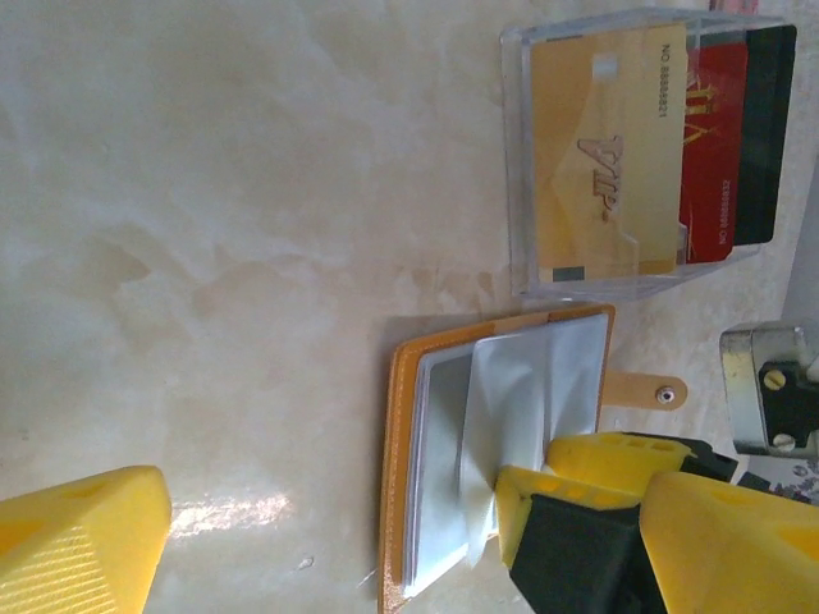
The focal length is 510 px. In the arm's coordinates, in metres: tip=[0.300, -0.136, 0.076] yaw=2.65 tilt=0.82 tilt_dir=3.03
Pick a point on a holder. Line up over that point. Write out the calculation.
Holder: pixel (399, 424)
Spot straight below the gripper: (241, 406)
Error right in the image ≈ 0.051 m
Error up in the image ≈ -0.017 m
Image right, in the arm's axes = (cos(yaw), sin(yaw)) = (cos(2.65), sin(2.65)) = (-0.882, 0.472)
Image up, in the arm's axes = (-sin(yaw), cos(yaw)) = (-0.472, -0.882)
Move = error right × image right + error up × image up = 0.051 × (-0.882, 0.472) + (-0.017) × (-0.472, -0.882) = (-0.037, 0.039) m
New position = tip + move = (0.300, -0.136) + (-0.037, 0.039) = (0.263, -0.097) m
Distance to move = √((-0.037)² + 0.039²) = 0.054 m
Lined up before moving (within 0.02 m)? 0.054 ≥ 0.02, so no
